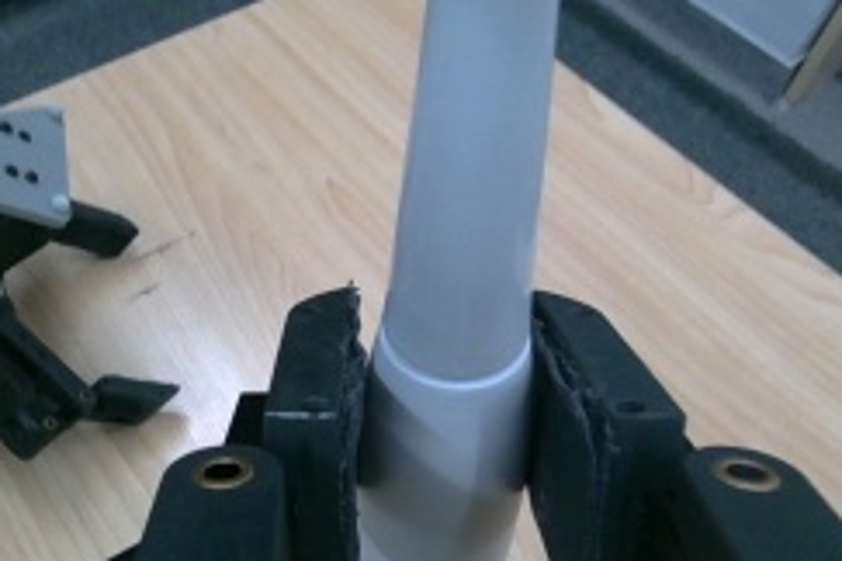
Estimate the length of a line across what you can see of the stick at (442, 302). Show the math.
Real span ≈ 1.6 cm
Endpoints: (391, 298), (529, 310)
Apparent span = √((529 − 391)² + (310 − 298)²) = 139 px
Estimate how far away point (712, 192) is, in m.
0.429
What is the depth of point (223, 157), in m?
0.429
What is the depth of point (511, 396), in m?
0.089
